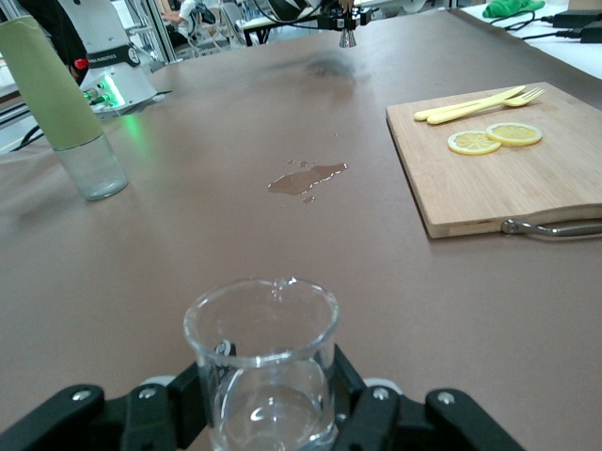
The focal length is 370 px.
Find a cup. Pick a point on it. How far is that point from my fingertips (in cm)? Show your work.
Where the fingertips would meet: at (279, 359), depth: about 16.4 cm
Cup: at (260, 334), depth: about 19.1 cm
Ahead = object depth - fingertip depth = 19.1 - 16.4 = 2.7 cm
Right of the fingertips: about -1.2 cm
Down from the fingertips: about -0.4 cm
Straight-line distance = sqrt(ahead^2 + right^2 + down^2) = sqrt(2.7^2 + (-1.2)^2 + (-0.4)^2) = 3.0 cm
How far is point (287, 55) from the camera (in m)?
1.202
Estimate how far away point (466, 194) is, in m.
0.345
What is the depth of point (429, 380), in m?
0.222
